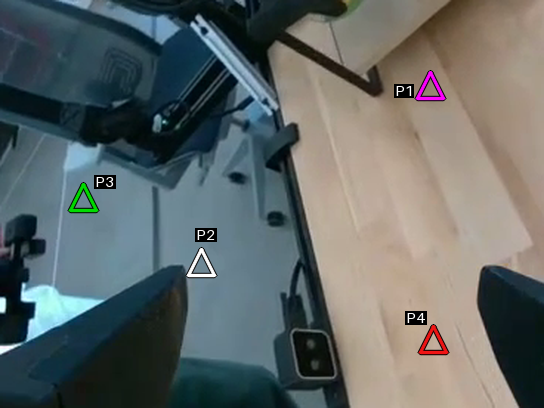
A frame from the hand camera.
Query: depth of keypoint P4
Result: about 35.9 centimetres
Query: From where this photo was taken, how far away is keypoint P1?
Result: about 41.9 centimetres
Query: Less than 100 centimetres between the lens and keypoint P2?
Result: no
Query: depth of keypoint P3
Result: about 392.7 centimetres
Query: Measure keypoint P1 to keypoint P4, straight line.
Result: about 21.8 centimetres
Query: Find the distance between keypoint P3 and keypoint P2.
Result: about 203.6 centimetres
